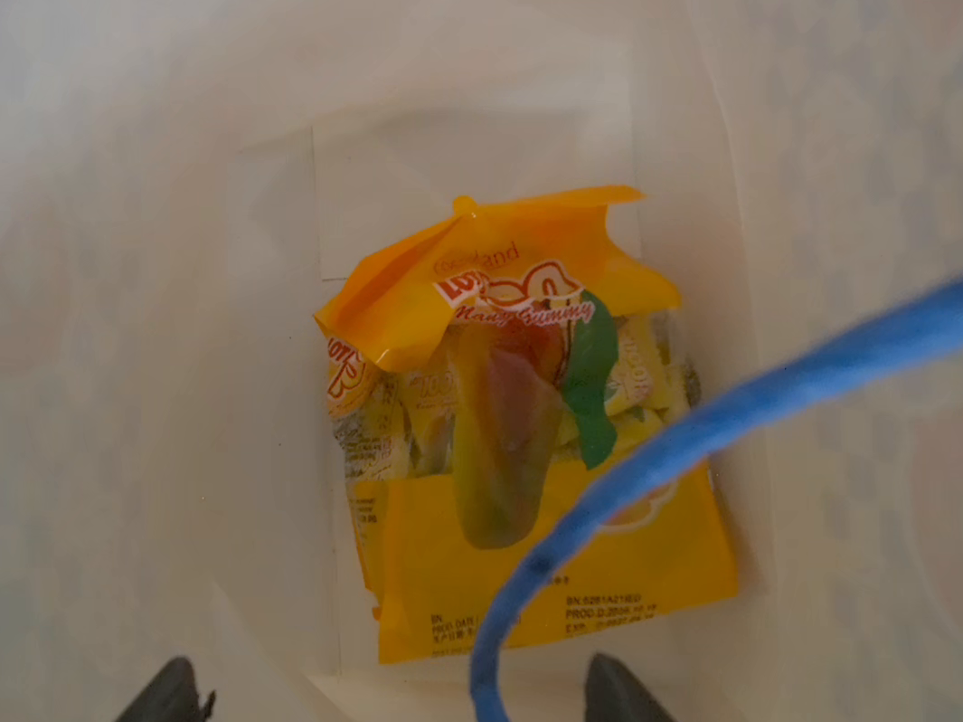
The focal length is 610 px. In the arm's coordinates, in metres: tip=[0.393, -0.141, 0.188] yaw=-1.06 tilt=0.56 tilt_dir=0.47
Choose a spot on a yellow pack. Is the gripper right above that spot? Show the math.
Yellow pack: pixel (579, 391)
Where the gripper would land: (379, 499)
Gap right in the image ≈ 0.076 m
Gap up in the image ≈ 0.044 m
Image right, in the arm's axes = (cos(yaw), sin(yaw)) = (cos(-1.06), sin(-1.06)) = (0.489, -0.872)
Image up, in the arm's axes = (-sin(yaw), cos(yaw)) = (0.872, 0.489)
Move = gap right * image right + gap up * image up = 0.076 * (0.489, -0.872) + 0.044 * (0.872, 0.489) = (0.076, -0.045) m
Goal = tip + move = (0.393, -0.141) + (0.076, -0.045) = (0.469, -0.186) m
Distance to move = sqrt(0.076^2 + (-0.045)^2) = 0.088 m
Lined up (within 0.02 m)? 0.088 >= 0.02, so no
